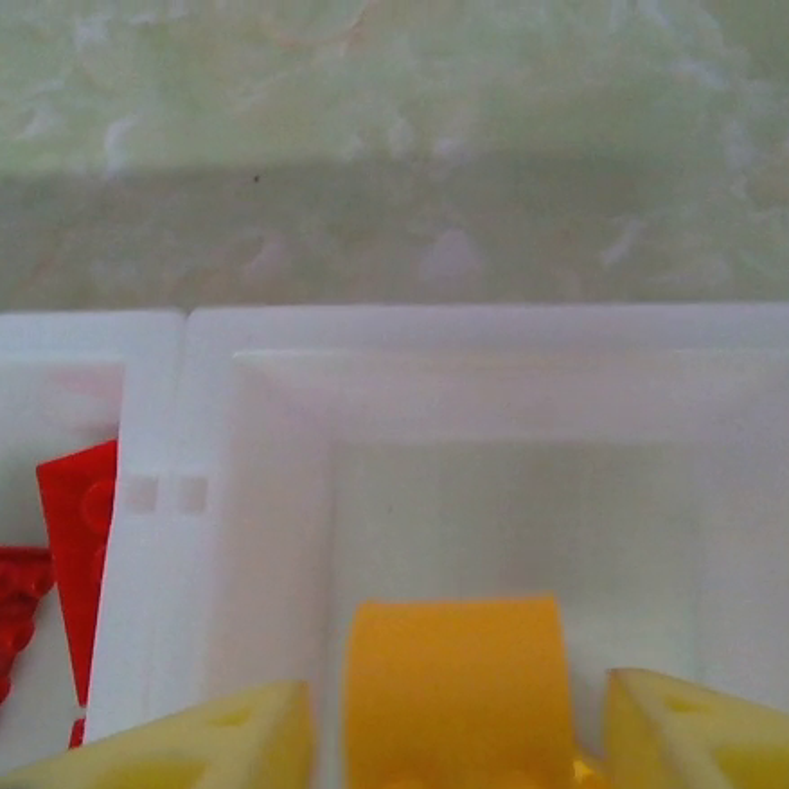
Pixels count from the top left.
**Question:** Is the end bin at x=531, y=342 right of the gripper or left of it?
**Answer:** Right.

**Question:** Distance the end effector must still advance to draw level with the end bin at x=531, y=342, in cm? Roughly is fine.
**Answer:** That'd be 5 cm.

